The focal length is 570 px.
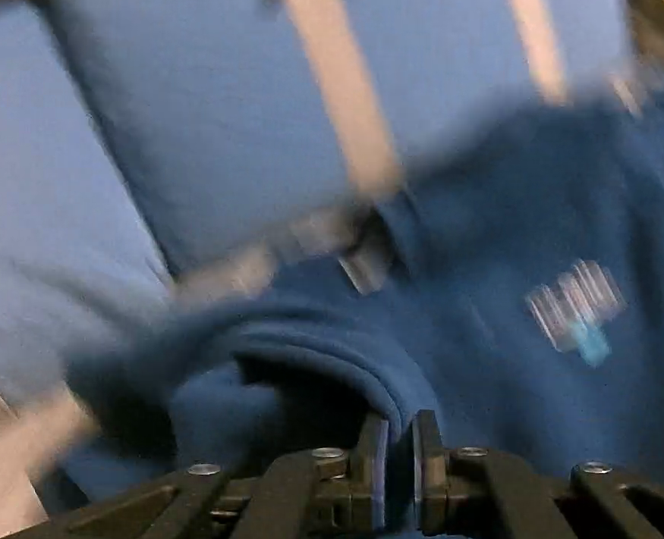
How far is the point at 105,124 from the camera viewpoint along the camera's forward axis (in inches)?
16.15

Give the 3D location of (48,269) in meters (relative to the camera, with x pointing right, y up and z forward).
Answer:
(-0.208, 0.002, 0.376)

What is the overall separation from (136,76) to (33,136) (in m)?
0.091

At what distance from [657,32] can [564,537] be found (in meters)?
0.678

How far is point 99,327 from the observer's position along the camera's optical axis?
40.6cm

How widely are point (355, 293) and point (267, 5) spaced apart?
0.239 m

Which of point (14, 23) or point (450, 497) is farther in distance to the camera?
point (14, 23)

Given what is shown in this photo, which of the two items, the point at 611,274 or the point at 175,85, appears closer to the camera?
the point at 611,274

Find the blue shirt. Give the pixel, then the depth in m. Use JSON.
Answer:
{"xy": [598, 399], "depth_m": 0.265}

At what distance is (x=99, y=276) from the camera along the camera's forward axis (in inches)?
15.58

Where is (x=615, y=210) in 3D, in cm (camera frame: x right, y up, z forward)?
(20.5, 4.5, 37.2)

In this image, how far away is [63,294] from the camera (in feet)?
1.262

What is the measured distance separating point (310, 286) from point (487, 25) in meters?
0.301

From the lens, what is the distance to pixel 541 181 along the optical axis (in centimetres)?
37.9

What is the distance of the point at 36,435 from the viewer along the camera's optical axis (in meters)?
0.381

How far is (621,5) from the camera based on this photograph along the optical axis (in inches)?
21.43

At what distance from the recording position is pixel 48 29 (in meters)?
0.393

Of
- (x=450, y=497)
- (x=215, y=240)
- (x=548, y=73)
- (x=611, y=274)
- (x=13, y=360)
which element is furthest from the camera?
(x=548, y=73)
